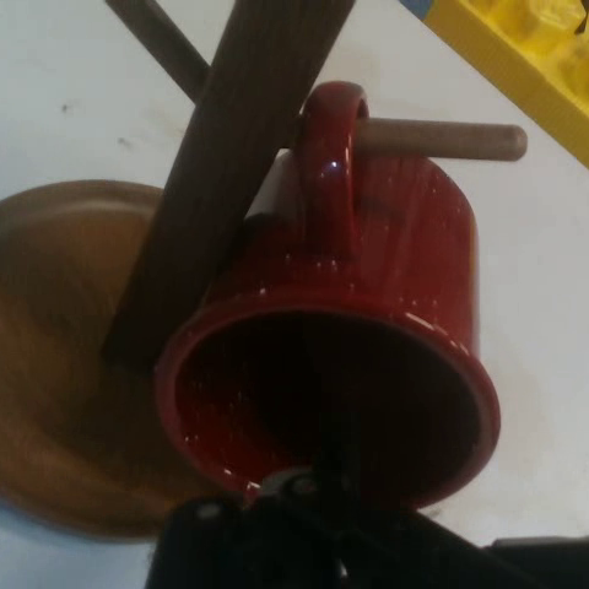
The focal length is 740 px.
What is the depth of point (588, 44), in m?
0.850
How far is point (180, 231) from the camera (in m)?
0.211
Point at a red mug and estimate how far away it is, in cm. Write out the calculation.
Position in the image: (351, 244)
Endpoints: (234, 253), (497, 405)
Size in the image = √((497 − 234)² + (405 − 253)²) = 304 px
Actual size ≈ 8.3 cm
Distance = focal length × actual size ÷ size in the image = 740 × 8.3 ÷ 304 = 20.2 cm
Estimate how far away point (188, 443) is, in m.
0.215
